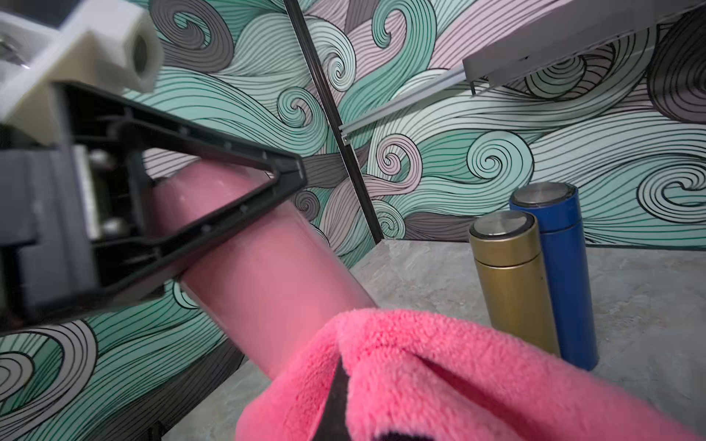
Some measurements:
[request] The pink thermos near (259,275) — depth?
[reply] The range from the camera to the pink thermos near (259,275) is 10.3 cm.
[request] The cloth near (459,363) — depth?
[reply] The range from the camera to the cloth near (459,363) is 6.7 cm.
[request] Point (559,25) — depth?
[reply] The range from the camera to point (559,25) is 31.4 cm.
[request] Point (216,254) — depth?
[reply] The range from the camera to point (216,254) is 9.9 cm.
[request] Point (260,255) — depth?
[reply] The range from the camera to point (260,255) is 10.4 cm.
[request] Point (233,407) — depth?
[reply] The range from the camera to point (233,407) is 48.3 cm.
